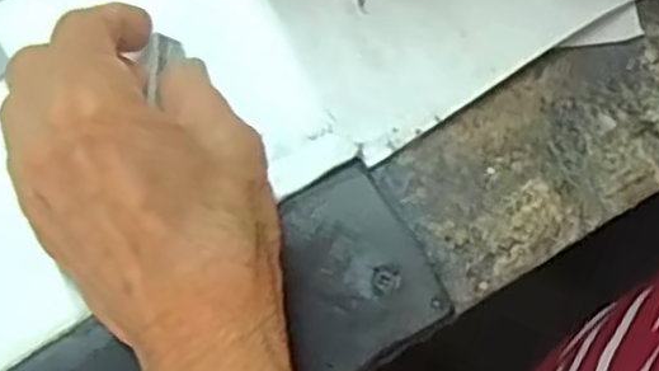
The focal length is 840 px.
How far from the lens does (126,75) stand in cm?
23.1

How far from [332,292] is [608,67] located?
5.10 inches

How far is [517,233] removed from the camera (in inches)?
11.10

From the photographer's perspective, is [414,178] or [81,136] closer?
[81,136]

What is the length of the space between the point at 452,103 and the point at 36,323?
15.3 cm

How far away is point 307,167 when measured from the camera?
28.3 centimetres

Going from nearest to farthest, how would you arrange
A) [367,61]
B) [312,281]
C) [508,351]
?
[312,281] < [367,61] < [508,351]

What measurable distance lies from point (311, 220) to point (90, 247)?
0.07m

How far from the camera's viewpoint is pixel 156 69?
0.919ft

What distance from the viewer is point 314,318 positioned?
260mm

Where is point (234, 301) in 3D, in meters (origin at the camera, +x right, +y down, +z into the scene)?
(-0.024, 0.030, 0.215)

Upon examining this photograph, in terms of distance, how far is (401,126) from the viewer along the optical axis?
0.29 m

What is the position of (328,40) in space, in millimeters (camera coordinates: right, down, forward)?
(0, -51, 295)

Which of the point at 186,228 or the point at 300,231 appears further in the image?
the point at 300,231

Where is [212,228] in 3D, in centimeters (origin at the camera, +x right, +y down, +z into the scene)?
(-3.0, 1.1, 21.9)

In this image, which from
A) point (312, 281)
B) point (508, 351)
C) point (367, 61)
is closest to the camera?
point (312, 281)

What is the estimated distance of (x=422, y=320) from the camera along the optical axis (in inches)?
10.29

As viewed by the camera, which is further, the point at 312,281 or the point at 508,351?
the point at 508,351

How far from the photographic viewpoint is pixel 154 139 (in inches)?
8.63

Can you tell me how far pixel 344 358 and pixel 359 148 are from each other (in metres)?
0.07

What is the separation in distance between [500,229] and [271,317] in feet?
0.32

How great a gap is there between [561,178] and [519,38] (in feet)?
0.17

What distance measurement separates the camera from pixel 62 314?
0.839ft
